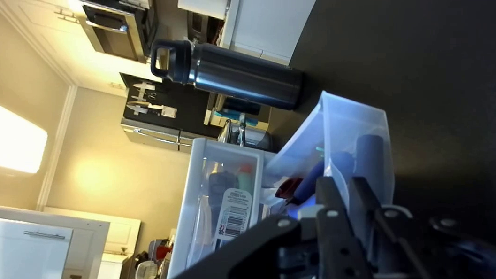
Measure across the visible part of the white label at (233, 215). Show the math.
Actual span ≈ 2.9 cm
Edges: (220, 212), (248, 219)
Apparent span = sqrt((248 - 220)^2 + (219 - 212)^2) = 29 px
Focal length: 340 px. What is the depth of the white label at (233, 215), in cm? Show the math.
Distance from the camera = focal length * actual span / apparent span = 340 * 2.9 / 29 = 34.0 cm
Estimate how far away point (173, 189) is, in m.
3.885
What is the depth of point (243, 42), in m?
1.897
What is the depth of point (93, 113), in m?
3.766
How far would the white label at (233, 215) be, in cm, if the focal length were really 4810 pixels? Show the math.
Distance from the camera = focal length * actual span / apparent span = 4810 * 2.9 / 29 = 481.0 cm
